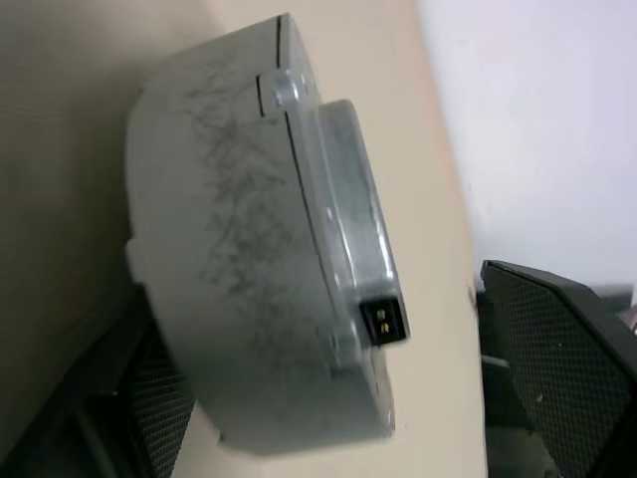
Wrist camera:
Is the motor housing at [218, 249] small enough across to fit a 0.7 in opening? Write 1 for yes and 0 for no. 0
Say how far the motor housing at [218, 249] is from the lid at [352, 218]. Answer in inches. 0.9 in
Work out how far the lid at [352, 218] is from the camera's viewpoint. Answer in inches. 2.5 in
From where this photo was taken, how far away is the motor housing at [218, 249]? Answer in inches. 2.3 in
